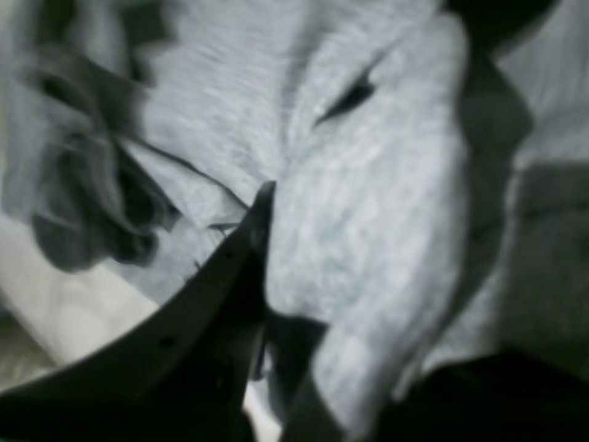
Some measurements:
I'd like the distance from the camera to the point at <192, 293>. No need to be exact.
approximately 72 mm
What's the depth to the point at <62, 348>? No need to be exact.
approximately 331 mm
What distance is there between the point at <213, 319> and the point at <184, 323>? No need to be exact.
approximately 5 mm
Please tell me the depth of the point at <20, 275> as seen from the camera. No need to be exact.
approximately 362 mm
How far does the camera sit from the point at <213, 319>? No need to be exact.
approximately 65 mm
